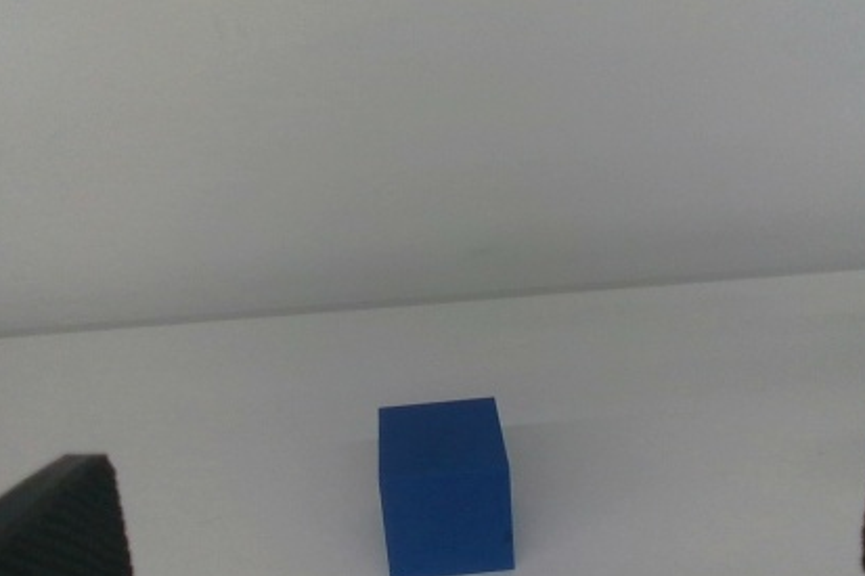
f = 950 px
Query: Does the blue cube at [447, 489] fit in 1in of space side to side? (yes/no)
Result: No.
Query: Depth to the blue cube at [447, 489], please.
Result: 13.9in.
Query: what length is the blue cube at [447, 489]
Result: 2.7in.
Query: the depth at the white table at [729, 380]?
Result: 19.4in.
